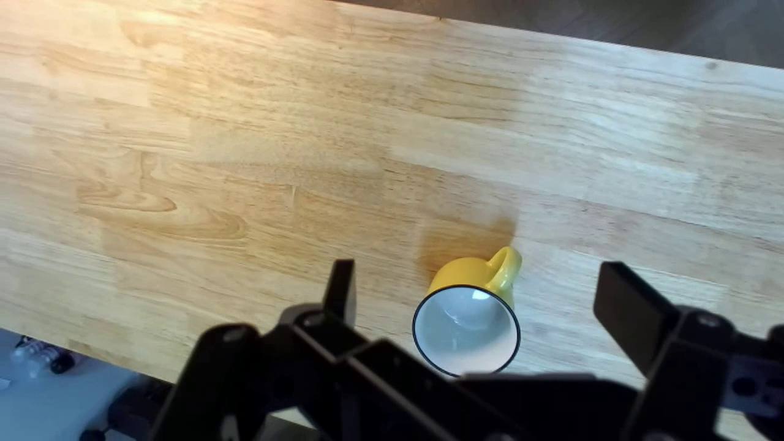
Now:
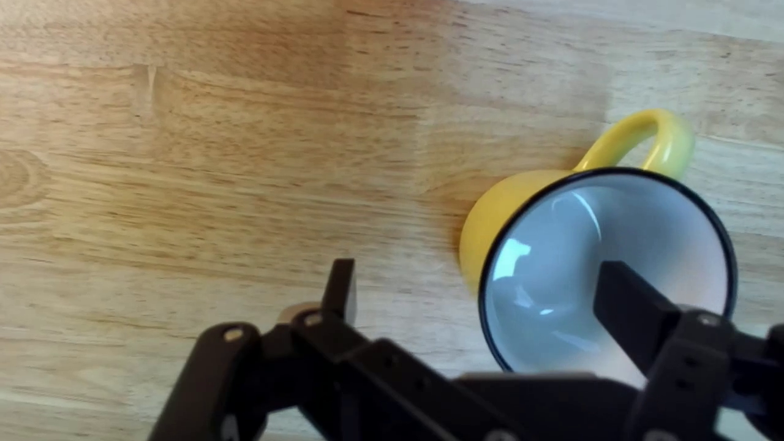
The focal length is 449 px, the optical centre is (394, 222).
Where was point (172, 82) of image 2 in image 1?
[302, 194]
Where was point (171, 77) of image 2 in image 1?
[302, 191]
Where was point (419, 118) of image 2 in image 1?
[417, 223]
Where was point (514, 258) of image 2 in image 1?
[457, 298]
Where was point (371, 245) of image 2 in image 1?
[390, 279]
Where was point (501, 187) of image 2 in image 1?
[448, 267]
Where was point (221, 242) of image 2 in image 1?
[319, 267]
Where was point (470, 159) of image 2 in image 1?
[441, 245]
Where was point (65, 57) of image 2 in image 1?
[257, 178]
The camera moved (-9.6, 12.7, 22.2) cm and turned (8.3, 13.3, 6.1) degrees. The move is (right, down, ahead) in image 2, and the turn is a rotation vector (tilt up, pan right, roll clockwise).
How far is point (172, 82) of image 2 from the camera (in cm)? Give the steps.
In image 1: (302, 194)
Lens distortion: small
Corrected for the turn = (302, 194) rotated by (-8.3, -13.3, -6.1) degrees = (186, 276)
Shift in y = 276 - 82 = 194 px
Pixels from centre = 276 - 222 = 54 px
Depth = (focal length * move down - pixels from centre * move ahead) / shift = (449 * 12.7 - 54 * 22.2) / 194 = (5702.3 - 1198.8) / 194 = 4503.5 / 194 = 23.2 cm
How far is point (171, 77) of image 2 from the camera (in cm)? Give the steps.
In image 1: (302, 191)
Lens distortion: small
Corrected for the turn = (302, 191) rotated by (-8.3, -13.3, -6.1) degrees = (186, 273)
Shift in y = 273 - 77 = 196 px
Pixels from centre = 273 - 222 = 51 px
Depth = (focal length * move down - pixels from centre * move ahead) / shift = (449 * 12.7 - 51 * 22.2) / 196 = (5702.3 - 1132.2) / 196 = 4570.1 / 196 = 23.3 cm
